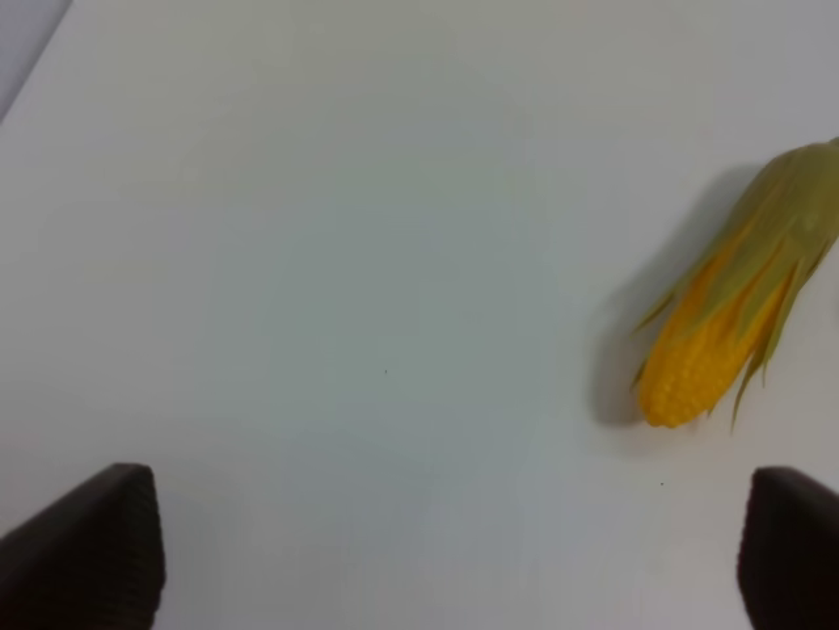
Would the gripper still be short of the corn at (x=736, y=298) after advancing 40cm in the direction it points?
no

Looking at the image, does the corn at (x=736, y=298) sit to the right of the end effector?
yes

